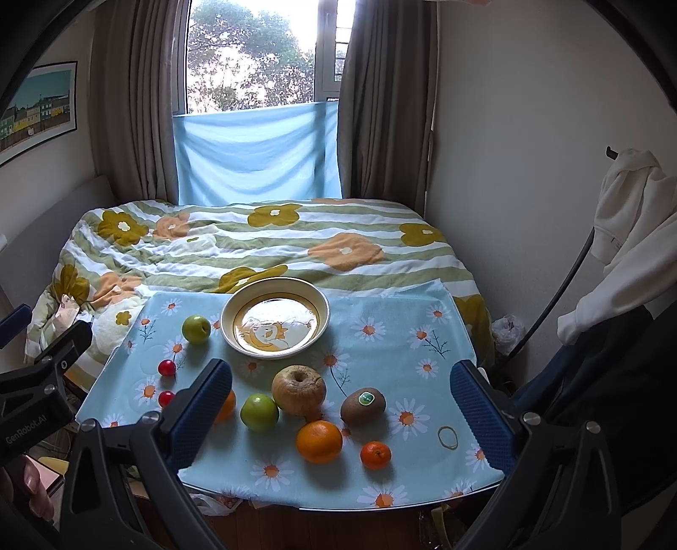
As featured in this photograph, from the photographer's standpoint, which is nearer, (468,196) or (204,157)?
(468,196)

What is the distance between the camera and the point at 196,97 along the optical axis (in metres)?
1.14

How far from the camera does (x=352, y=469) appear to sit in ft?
0.91

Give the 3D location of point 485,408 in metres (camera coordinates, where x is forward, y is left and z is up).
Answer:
(0.078, -0.054, -0.044)

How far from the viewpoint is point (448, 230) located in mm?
1297

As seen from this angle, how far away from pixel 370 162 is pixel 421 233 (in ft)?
2.04

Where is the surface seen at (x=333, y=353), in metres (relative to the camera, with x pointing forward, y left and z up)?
(0.430, 0.010, -0.109)

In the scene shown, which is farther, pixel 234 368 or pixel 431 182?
pixel 431 182

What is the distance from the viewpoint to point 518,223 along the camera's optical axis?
2.539ft

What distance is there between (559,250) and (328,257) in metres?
0.82

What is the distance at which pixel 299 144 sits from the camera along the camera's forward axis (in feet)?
4.79

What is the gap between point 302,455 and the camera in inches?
10.65

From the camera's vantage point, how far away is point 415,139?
133.8cm

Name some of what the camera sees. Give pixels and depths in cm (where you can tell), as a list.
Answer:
- rubber band (447, 437)
- light blue daisy cloth (381, 339): 45.6 cm
- mandarin (375, 455): 27.0 cm
- wrinkled yellow apple (298, 390): 30.7 cm
- kiwi (363, 405): 31.9 cm

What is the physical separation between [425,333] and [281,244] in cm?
74.9

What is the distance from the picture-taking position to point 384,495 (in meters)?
0.24

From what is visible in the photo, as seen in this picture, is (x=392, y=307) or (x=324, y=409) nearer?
(x=324, y=409)

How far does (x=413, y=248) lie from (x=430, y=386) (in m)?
0.76
